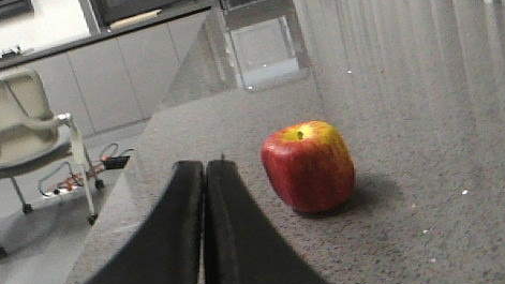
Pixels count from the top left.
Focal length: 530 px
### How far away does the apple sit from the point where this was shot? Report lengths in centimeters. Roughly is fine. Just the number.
40

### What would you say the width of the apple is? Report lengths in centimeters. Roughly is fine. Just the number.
7

